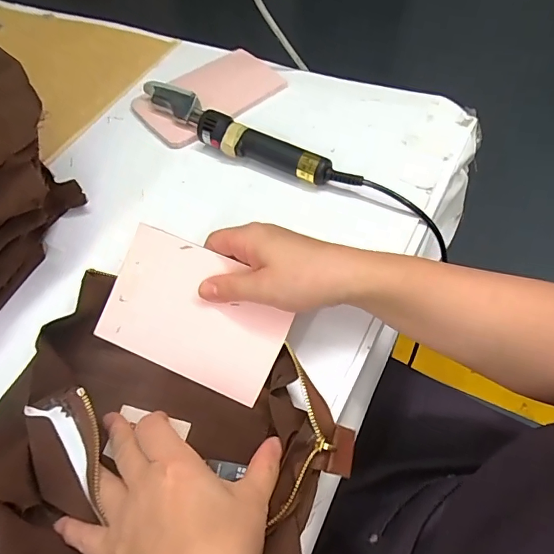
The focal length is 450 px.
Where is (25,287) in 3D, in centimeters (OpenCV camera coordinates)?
(-24.4, 1.0, 43.8)

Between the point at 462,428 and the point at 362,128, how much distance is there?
366 millimetres

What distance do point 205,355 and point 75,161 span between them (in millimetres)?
319

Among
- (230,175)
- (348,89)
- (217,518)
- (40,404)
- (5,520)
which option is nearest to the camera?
(217,518)

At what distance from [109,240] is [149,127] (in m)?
0.169

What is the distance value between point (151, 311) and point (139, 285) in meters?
0.024

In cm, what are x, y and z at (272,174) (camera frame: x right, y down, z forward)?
(-0.5, -11.2, 49.2)

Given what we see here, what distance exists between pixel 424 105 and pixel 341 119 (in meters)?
0.102

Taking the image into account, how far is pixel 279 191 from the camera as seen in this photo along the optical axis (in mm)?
493

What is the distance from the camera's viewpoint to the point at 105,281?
0.389 metres

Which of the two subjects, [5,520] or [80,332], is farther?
[80,332]

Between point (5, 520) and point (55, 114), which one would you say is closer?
point (5, 520)

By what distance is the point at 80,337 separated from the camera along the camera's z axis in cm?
37.3

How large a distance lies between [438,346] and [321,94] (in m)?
0.364

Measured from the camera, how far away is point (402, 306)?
328mm

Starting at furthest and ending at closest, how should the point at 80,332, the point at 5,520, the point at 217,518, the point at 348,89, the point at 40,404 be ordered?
the point at 348,89, the point at 80,332, the point at 40,404, the point at 5,520, the point at 217,518

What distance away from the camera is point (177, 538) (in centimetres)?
24.6

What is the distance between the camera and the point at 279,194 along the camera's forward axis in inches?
19.44

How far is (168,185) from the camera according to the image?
0.500 metres

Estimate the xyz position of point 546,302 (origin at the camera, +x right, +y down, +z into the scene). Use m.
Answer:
(0.195, 0.019, 0.326)

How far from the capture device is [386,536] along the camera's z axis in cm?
40.0

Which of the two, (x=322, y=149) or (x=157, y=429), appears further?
(x=322, y=149)

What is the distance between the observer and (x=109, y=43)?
0.663m
